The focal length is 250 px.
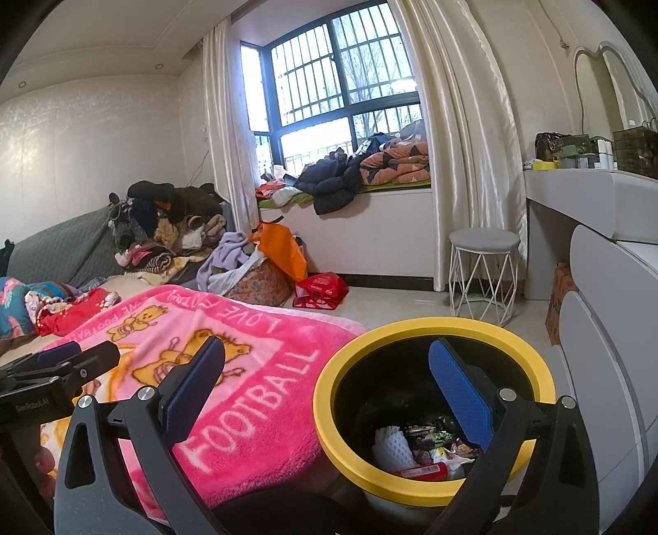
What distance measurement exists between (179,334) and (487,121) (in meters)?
1.480

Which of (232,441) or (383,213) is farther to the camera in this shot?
(383,213)

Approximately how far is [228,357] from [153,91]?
3.160 metres

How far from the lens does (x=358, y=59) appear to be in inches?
69.87

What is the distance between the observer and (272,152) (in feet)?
8.362

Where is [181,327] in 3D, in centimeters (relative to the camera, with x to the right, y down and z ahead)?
(-32.5, 12.7, 48.4)

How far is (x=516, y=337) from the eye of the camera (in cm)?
25.3

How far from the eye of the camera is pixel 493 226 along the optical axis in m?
1.098

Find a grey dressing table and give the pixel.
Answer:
(592,197)

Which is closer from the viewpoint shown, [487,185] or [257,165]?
[487,185]

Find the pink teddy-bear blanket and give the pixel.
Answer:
(230, 358)

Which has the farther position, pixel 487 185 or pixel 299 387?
pixel 487 185

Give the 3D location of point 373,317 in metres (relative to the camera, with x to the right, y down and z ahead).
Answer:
(0.258, 0.266, 1.396)

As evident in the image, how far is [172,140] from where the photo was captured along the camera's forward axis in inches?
85.64

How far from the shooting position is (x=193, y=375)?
8.0 centimetres

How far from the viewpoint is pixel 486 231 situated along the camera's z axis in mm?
1049

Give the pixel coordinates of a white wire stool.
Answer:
(483, 271)

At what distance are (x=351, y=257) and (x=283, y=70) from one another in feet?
7.586

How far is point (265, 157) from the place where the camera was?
2501 mm

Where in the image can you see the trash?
(423,448)

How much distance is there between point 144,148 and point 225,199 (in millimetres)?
1285
